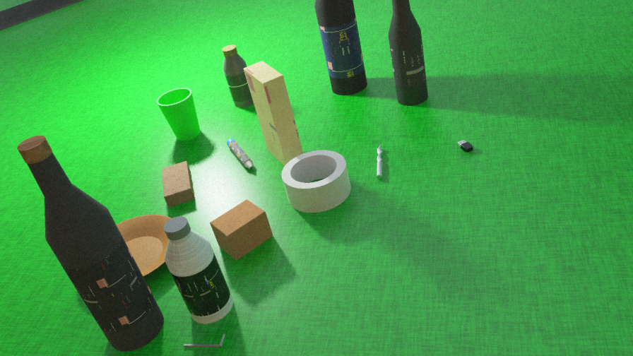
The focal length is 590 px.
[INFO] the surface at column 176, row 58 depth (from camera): 1598 millimetres.
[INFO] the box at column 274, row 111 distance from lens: 977 millimetres.
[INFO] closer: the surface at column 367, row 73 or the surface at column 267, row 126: The surface at column 267, row 126.
